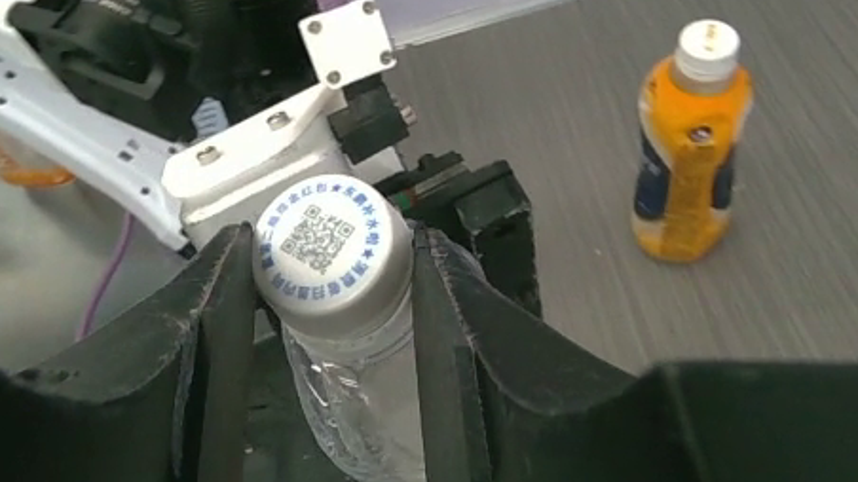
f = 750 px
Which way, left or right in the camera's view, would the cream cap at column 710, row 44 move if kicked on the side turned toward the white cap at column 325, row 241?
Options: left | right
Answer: right
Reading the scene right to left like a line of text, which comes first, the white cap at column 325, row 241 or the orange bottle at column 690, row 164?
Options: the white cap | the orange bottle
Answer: the orange bottle
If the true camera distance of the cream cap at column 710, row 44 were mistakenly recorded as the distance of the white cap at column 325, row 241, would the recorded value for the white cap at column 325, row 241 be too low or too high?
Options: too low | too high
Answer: too high
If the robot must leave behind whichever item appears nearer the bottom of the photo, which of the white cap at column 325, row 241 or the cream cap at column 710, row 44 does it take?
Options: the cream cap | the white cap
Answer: the cream cap
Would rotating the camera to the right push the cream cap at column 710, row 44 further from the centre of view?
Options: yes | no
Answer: no
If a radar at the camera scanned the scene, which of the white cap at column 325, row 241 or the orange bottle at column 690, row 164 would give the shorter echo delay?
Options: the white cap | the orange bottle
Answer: the white cap
